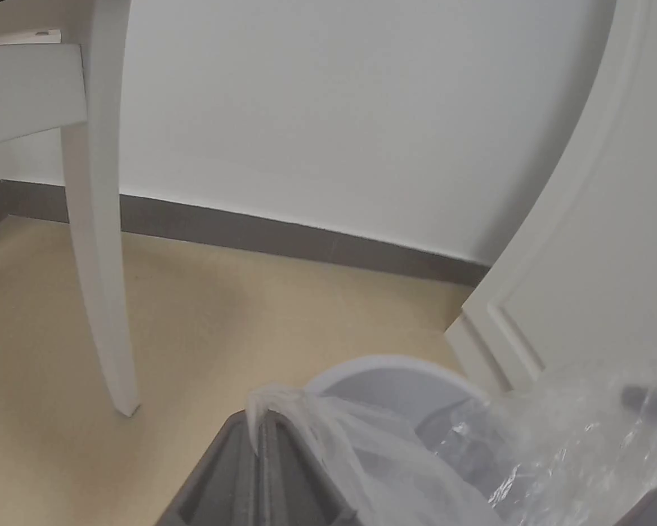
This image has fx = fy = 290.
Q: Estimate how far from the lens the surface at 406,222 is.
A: Close to 72.6 centimetres.
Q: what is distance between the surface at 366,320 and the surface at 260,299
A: About 23.0 centimetres apart.
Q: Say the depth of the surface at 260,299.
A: About 54.9 centimetres from the camera.
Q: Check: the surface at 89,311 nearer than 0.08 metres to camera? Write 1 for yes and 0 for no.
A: 0
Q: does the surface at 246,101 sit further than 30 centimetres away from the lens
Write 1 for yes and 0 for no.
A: 1
